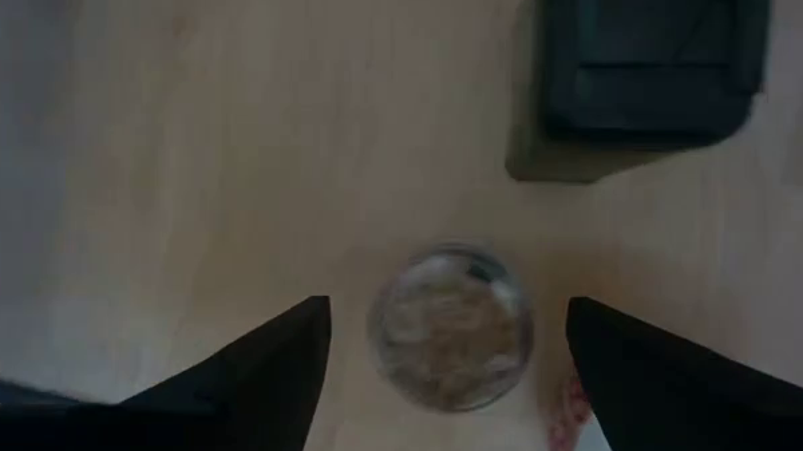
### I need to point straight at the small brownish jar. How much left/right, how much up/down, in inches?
I'd say 0.1 inches right and 1.0 inches down.

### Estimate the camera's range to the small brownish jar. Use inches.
The camera is 5.9 inches from the small brownish jar.

